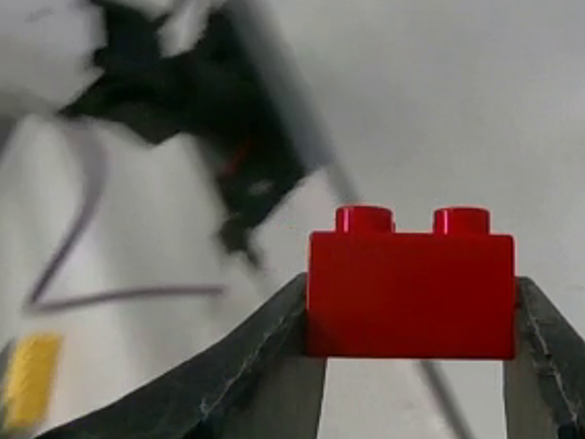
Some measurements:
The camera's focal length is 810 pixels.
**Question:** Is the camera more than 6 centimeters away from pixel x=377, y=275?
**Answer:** Yes.

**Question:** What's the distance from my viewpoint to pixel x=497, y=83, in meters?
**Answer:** 0.479 meters.

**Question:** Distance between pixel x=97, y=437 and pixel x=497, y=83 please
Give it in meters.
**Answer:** 0.435 meters.

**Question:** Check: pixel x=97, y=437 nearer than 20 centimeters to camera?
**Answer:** Yes.

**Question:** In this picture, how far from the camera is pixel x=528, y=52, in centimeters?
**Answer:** 46.2 centimeters.

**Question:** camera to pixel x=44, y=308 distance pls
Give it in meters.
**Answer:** 0.959 meters.

